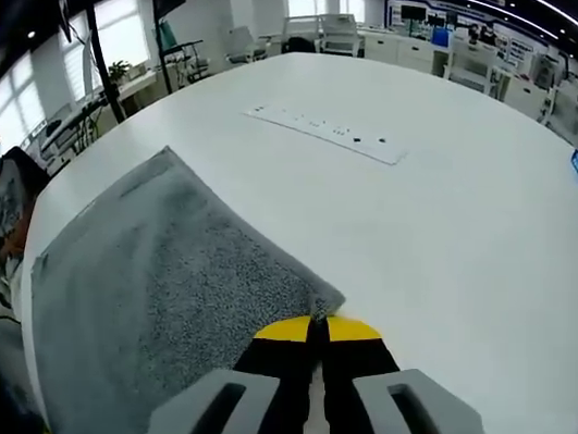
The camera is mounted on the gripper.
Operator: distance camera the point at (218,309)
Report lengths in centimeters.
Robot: 14.0 centimeters
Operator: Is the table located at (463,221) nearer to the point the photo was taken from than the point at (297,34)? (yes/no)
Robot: yes
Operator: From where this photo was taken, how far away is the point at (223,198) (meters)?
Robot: 0.237 meters
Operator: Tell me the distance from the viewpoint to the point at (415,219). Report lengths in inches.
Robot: 7.4 inches
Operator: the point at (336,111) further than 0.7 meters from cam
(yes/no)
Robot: no
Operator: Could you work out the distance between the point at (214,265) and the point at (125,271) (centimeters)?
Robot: 10.1 centimeters
